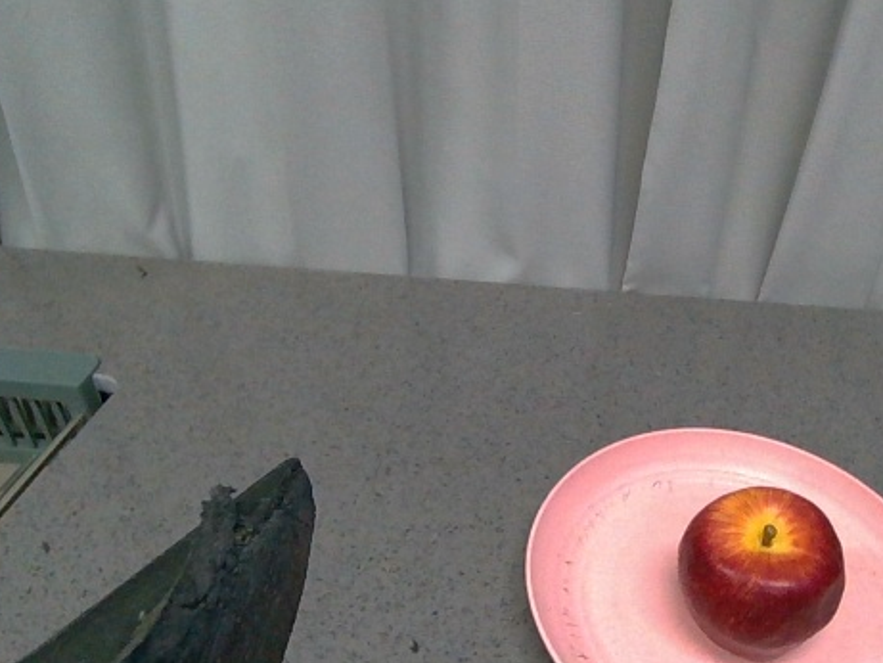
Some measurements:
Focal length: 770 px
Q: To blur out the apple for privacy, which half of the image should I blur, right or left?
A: right
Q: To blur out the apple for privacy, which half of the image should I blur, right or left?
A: right
